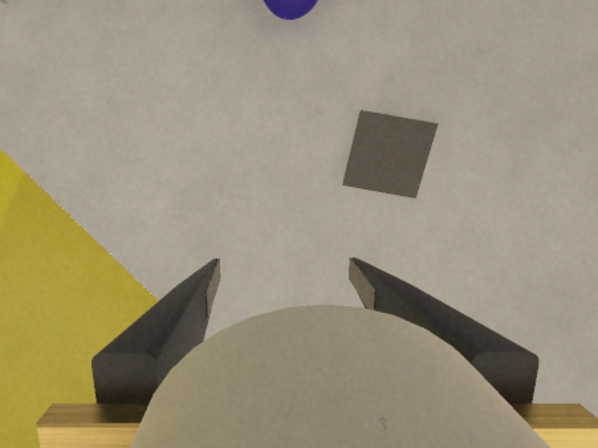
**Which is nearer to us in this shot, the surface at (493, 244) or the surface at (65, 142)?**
The surface at (65, 142)

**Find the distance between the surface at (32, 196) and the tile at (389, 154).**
124.8 cm

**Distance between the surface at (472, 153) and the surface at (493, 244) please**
8.3 cm

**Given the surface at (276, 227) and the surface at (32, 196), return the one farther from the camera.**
The surface at (32, 196)

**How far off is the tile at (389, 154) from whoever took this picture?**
25.2 cm

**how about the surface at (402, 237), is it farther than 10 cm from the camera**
Yes

